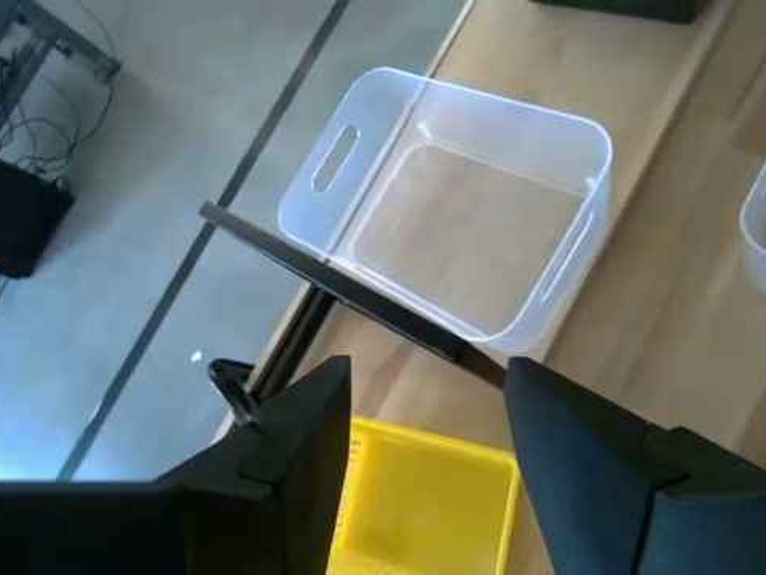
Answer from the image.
The yellow basket near 431,486 closer than 60 centimetres to the fingertips? Yes or no?
Yes.

